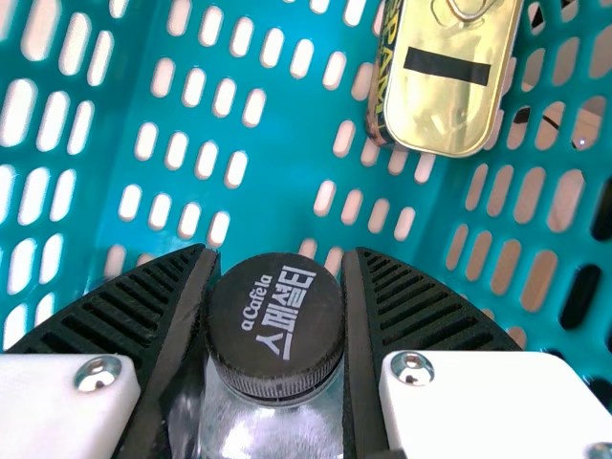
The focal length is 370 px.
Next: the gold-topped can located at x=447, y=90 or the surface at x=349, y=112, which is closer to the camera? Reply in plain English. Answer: Comparing how far the gold-topped can located at x=447, y=90 and the surface at x=349, y=112 are from the camera, the nearer is the gold-topped can located at x=447, y=90.
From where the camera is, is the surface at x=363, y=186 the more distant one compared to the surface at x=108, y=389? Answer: yep
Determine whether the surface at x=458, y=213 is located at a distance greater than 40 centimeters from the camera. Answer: nope
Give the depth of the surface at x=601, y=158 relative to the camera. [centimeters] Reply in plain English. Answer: The estimated depth of the surface at x=601, y=158 from the camera is 14.0 centimeters.
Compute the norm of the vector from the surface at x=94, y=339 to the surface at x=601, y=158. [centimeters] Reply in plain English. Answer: The real-world distance between the surface at x=94, y=339 and the surface at x=601, y=158 is approximately 17.7 centimeters.
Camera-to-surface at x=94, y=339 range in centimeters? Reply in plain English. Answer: The photo places the surface at x=94, y=339 at a depth of 8.1 centimeters.
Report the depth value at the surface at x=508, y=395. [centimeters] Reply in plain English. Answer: Seen from the camera, the surface at x=508, y=395 lies at a depth of 6.1 centimeters.
